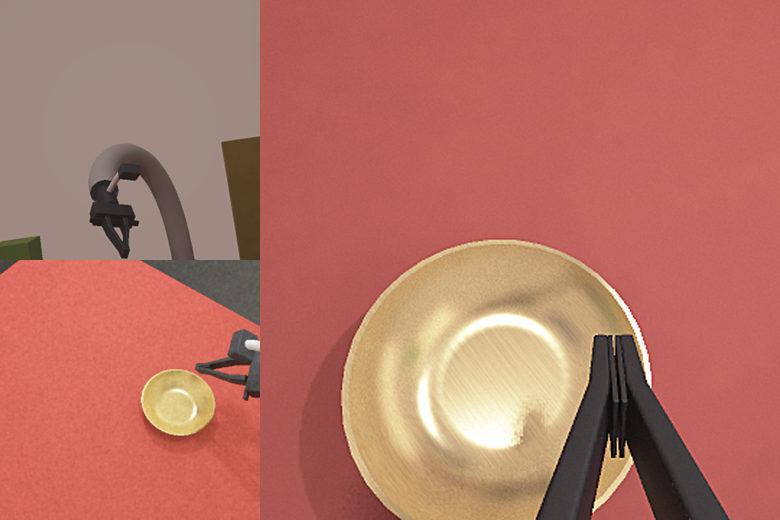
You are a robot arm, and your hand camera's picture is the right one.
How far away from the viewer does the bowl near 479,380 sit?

Approximately 28.2 centimeters.

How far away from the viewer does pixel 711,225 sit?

Approximately 35.6 centimeters.

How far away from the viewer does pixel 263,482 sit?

Approximately 25.4 centimeters.

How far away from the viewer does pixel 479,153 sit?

Approximately 36.0 centimeters.

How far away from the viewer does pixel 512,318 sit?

Approximately 30.1 centimeters.

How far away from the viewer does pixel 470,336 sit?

Approximately 29.3 centimeters.

